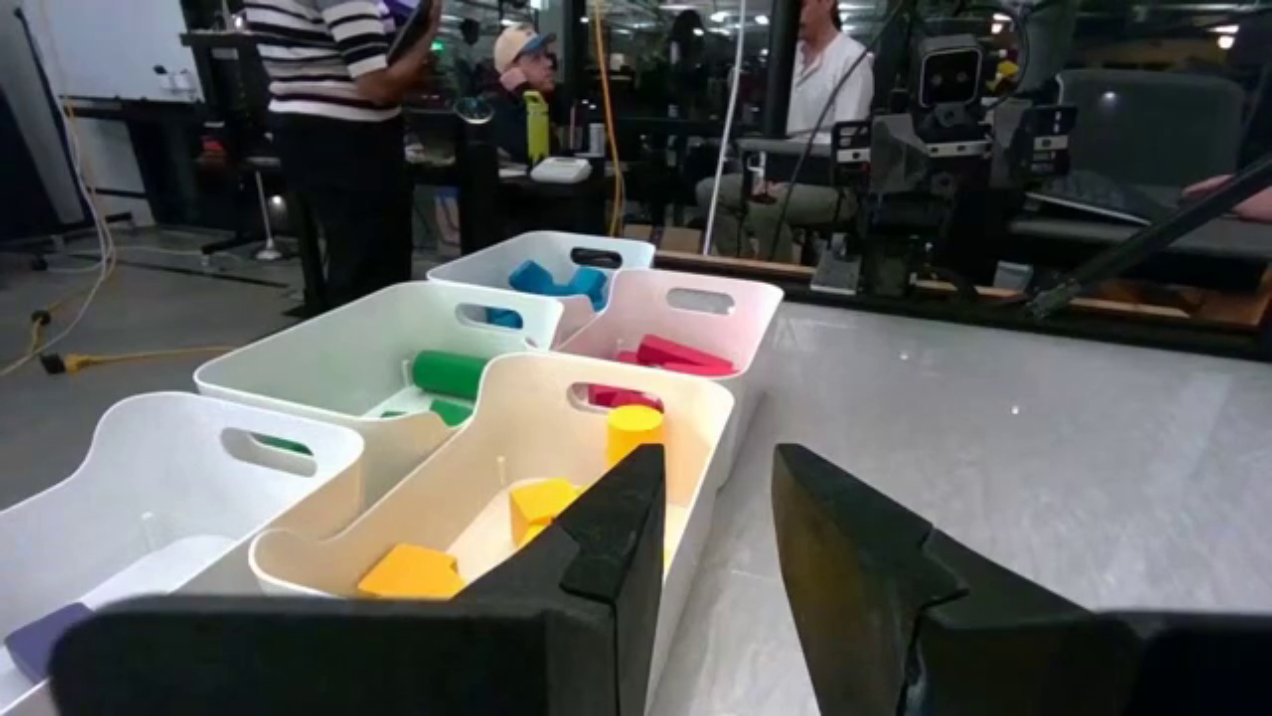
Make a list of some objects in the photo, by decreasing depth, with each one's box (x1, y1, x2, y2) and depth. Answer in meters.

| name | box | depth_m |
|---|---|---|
| yellow bottle | [523, 90, 551, 165] | 2.315 |
| white plastic bin | [427, 231, 656, 342] | 0.660 |
| blue block | [568, 267, 608, 310] | 0.602 |
| blue block | [509, 261, 562, 296] | 0.596 |
| white plastic bin | [556, 268, 783, 487] | 0.527 |
| red block | [638, 334, 733, 370] | 0.521 |
| blue block | [487, 308, 523, 328] | 0.483 |
| green cylinder | [411, 350, 489, 400] | 0.479 |
| white plastic bin | [195, 282, 562, 503] | 0.437 |
| white plastic bin | [250, 354, 733, 696] | 0.376 |
| yellow block | [606, 406, 664, 469] | 0.333 |
| white plastic bin | [0, 394, 364, 716] | 0.318 |
| yellow block | [358, 543, 465, 599] | 0.270 |
| purple block | [4, 603, 93, 684] | 0.249 |

